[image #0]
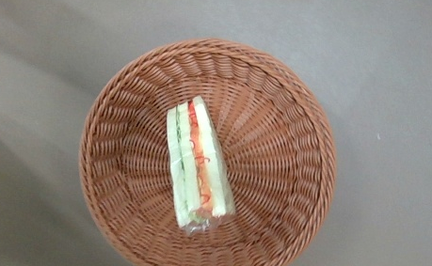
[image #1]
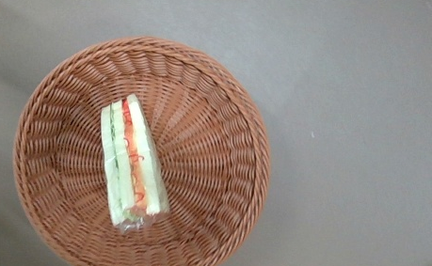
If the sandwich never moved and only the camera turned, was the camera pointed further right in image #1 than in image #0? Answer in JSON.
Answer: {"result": "yes"}
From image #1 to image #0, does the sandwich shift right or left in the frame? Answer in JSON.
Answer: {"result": "right"}
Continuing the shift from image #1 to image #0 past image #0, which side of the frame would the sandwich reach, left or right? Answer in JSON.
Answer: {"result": "right"}
